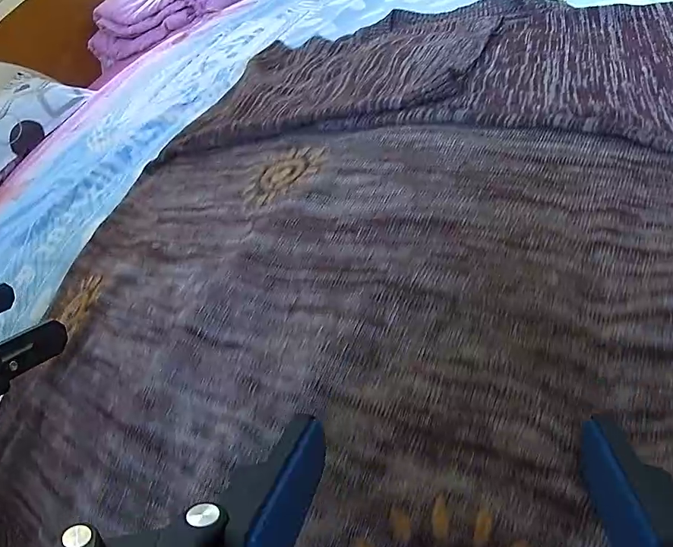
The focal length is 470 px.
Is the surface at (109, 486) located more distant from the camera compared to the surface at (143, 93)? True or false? false
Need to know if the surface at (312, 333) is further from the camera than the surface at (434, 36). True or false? false
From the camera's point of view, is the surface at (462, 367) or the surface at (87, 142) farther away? surface at (87, 142)
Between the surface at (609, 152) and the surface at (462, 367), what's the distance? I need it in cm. 10.9
